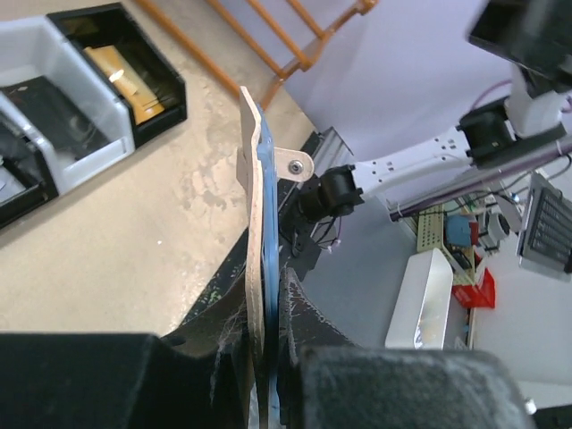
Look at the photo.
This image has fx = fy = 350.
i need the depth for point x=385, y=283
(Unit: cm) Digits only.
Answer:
86.5
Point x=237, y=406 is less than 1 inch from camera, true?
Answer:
No
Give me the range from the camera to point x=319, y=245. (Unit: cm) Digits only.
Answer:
73.9
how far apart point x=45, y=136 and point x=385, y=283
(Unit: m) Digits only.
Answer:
0.746
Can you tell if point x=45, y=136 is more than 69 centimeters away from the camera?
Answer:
No
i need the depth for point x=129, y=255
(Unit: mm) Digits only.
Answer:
472
